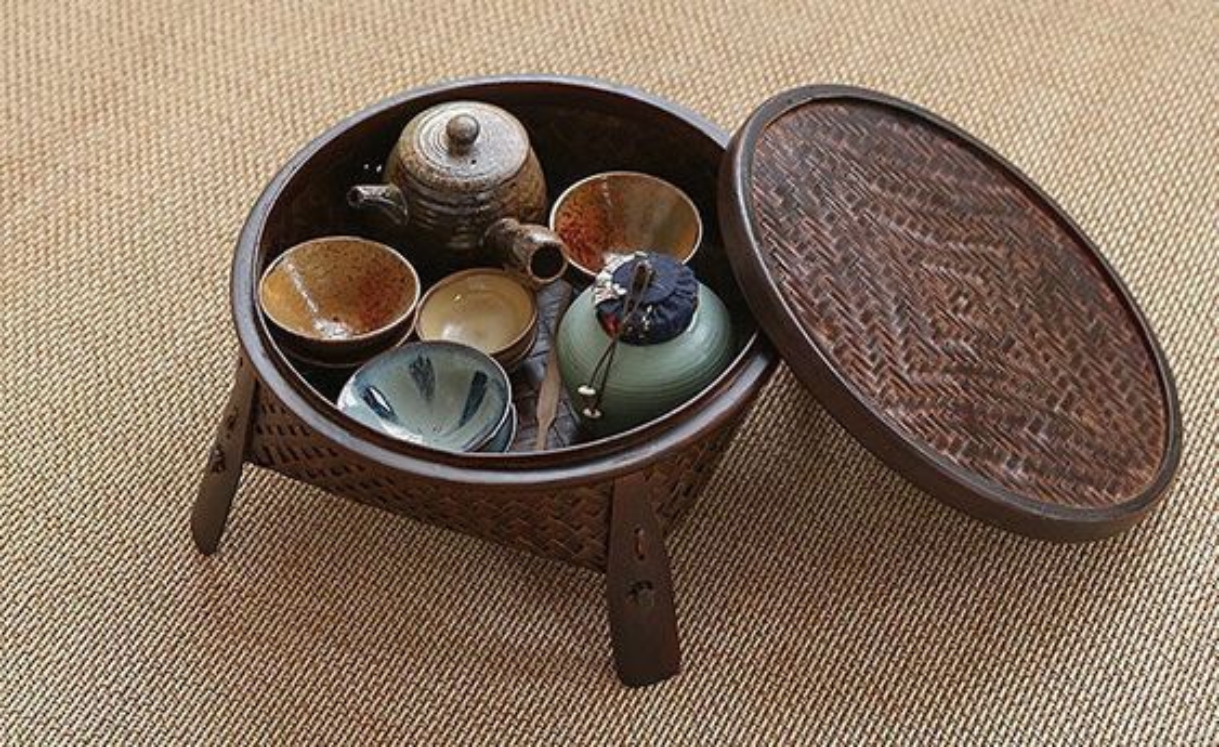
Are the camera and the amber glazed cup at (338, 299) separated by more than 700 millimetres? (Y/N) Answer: Y
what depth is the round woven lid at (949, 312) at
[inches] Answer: 48.6
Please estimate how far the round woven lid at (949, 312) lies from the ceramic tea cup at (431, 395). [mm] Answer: 271
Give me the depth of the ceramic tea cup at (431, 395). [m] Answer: 1.224
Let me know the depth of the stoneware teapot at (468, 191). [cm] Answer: 123.0
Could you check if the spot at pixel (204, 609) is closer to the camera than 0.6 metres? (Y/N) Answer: N
